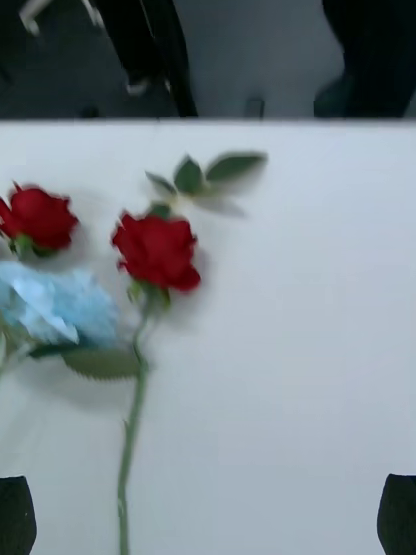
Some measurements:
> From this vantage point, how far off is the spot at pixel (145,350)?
The camera is 0.375 meters from the spot at pixel (145,350).
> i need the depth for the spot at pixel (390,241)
0.374 meters.
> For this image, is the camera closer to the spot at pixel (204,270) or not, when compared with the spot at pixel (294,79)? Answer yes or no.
Yes
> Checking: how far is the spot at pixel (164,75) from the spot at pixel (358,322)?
Roughly 1.676 meters.
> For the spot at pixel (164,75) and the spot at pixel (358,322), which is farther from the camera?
The spot at pixel (164,75) sits farther back.
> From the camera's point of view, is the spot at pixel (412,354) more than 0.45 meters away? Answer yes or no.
No
